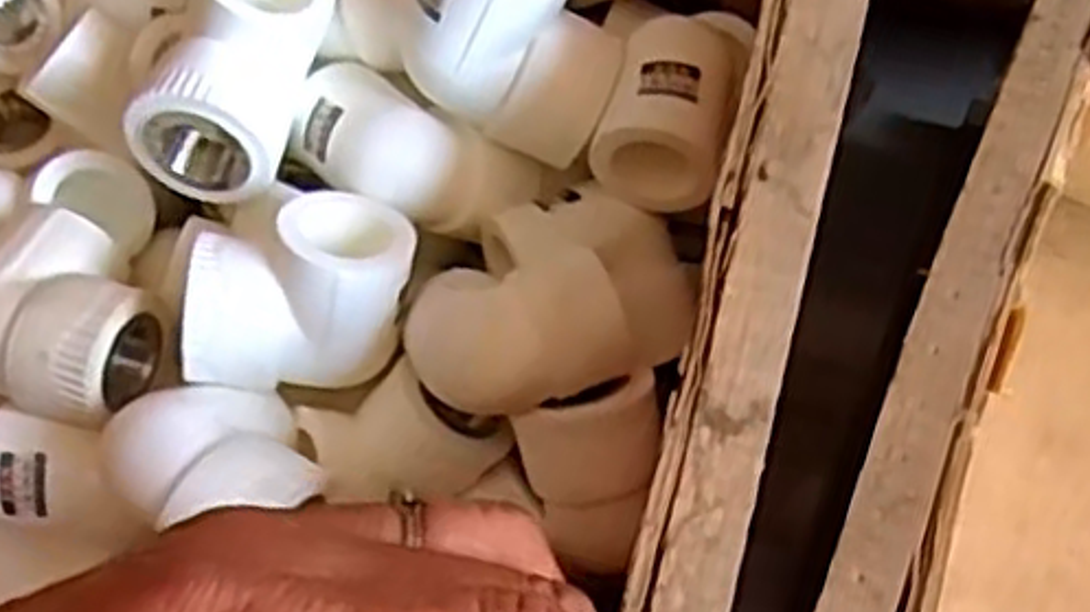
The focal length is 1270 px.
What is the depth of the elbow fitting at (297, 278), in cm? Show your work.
Edges: (180, 275), (411, 275)
Physical size ≈ 6.2 cm
Size in pixels = 411 - 180 = 231 px
Distance from the camera = focal length * physical size / size in pixels = 1270 * 6.2 / 231 = 34.1 cm
